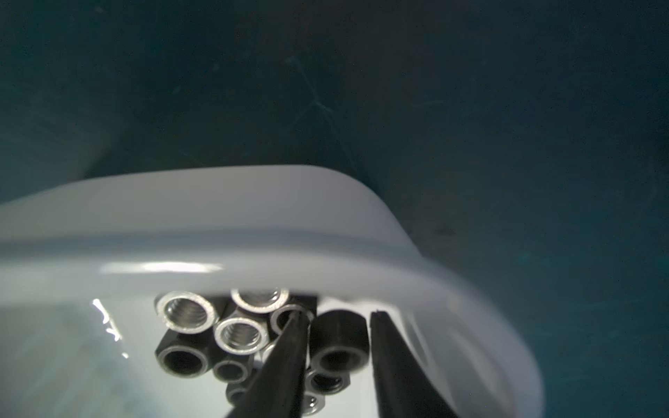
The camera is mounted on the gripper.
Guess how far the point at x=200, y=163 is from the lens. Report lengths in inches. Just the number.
3.4
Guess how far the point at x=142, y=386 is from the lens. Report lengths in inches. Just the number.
5.1
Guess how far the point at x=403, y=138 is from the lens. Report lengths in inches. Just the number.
3.5
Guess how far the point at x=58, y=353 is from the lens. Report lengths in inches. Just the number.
3.8
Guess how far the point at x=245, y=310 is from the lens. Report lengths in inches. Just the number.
4.0
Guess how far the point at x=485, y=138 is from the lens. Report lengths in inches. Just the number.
3.6
